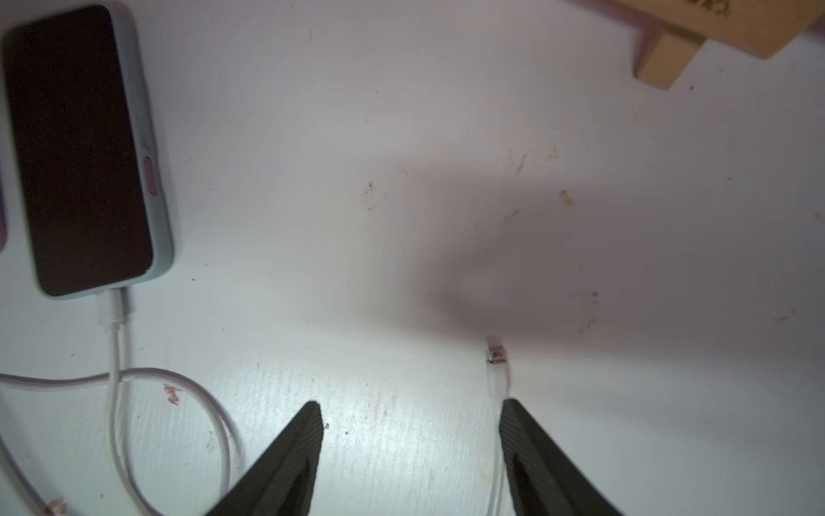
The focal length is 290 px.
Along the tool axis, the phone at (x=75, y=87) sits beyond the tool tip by 12.2 cm.
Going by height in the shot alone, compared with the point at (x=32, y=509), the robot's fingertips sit higher.
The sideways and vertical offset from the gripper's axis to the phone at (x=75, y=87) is 19.1 cm left and 9.4 cm up.
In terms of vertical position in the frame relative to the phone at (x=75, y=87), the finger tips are further down.
